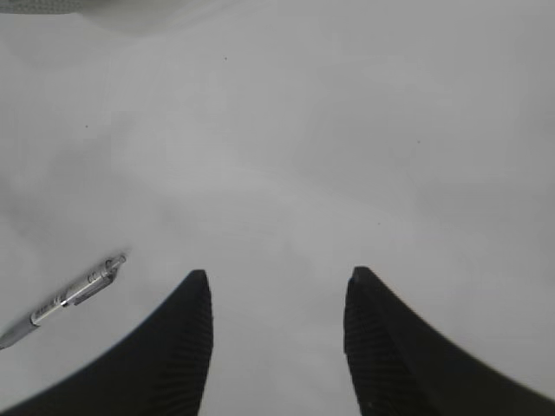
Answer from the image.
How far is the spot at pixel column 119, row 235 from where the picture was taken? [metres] I'd say 0.319 metres.
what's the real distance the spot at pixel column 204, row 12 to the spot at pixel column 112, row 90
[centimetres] That's roughly 8.4 centimetres.
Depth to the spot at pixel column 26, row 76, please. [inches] 12.0 inches.
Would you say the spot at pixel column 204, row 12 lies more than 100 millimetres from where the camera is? Yep.
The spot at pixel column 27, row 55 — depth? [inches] It's about 11.8 inches away.
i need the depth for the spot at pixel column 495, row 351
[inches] Maybe 11.5 inches.
